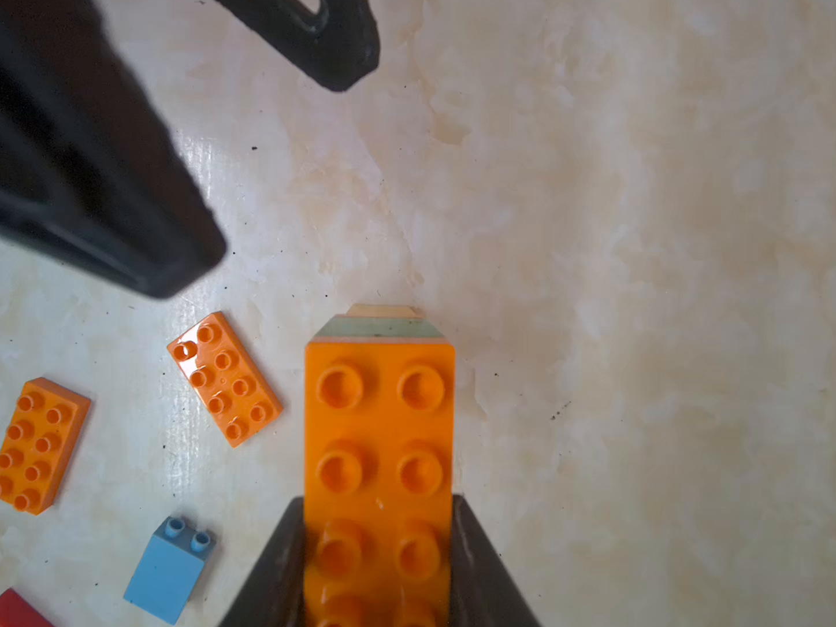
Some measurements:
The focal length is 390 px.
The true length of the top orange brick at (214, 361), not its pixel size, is 64 millimetres.
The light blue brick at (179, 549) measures 32 millimetres across.
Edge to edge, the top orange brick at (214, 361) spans 34 millimetres.
